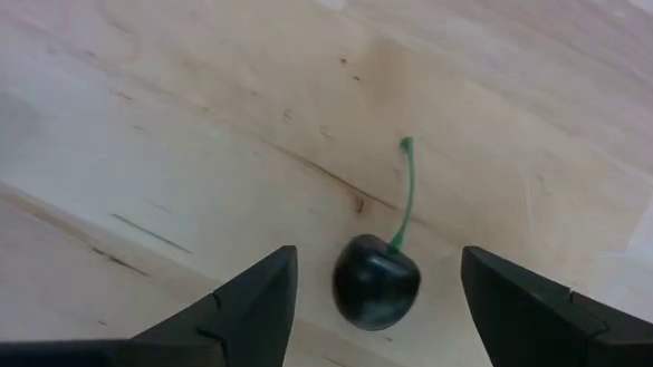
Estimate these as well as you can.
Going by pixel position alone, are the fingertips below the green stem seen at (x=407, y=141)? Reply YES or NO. YES
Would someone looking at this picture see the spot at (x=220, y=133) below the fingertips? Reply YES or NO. NO
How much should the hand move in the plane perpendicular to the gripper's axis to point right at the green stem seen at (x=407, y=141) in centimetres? right: 1, up: 3
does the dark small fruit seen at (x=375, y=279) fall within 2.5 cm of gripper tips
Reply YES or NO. YES
